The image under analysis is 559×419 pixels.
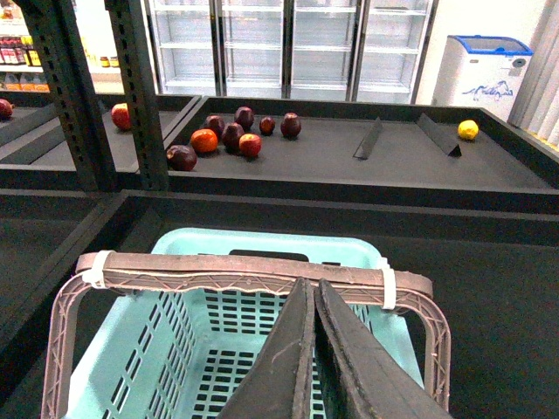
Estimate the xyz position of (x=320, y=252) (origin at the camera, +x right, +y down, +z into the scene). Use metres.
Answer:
(0.053, 0.051, 0.455)

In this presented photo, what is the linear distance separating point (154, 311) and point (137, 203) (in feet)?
1.502

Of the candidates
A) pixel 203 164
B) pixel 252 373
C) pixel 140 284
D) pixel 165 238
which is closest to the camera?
pixel 252 373

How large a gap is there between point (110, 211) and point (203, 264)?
0.573 metres

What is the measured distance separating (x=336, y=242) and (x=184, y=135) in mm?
917

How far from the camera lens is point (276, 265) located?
249 mm

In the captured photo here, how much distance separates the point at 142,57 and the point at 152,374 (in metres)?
0.547

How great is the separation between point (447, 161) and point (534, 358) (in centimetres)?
77.4

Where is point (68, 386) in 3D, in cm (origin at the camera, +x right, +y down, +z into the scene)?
(-15.8, 13.0, 25.9)

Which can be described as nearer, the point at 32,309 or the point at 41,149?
the point at 32,309

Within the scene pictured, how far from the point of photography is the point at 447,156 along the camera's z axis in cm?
119.9

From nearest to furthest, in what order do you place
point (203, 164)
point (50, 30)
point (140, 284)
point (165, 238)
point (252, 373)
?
point (252, 373) < point (140, 284) < point (165, 238) < point (50, 30) < point (203, 164)

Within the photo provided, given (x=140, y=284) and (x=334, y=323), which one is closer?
(x=334, y=323)

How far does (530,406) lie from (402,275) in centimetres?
40.2

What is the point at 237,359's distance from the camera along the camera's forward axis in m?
0.517

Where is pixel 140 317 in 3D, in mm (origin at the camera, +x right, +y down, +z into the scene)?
(-148, 110, 370)

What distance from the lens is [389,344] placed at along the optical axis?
0.330 meters

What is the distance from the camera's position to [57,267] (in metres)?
0.596

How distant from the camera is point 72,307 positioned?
0.256m

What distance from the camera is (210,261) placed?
0.250 meters

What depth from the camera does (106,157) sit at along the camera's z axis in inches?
32.41

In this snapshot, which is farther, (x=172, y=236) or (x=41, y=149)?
(x=41, y=149)

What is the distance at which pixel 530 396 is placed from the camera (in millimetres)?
479
